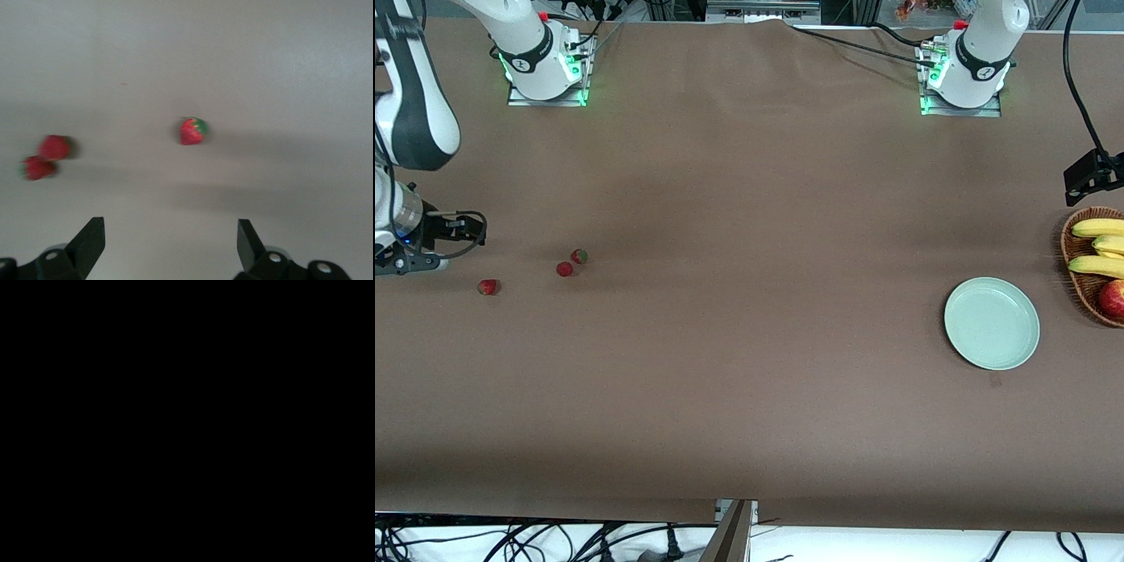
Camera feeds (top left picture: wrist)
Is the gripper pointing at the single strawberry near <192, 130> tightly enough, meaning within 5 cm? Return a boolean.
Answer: false
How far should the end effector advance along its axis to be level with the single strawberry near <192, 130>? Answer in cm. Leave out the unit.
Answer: 11.0
